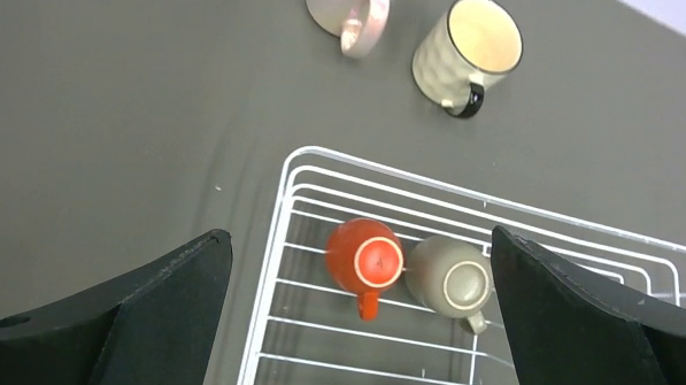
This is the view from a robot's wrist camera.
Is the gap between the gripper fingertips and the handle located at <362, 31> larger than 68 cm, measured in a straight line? Nope
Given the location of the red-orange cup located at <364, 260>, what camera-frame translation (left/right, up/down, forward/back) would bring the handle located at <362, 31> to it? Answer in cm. Right: 0.1 cm, down: 19.4 cm, back: 6.7 cm
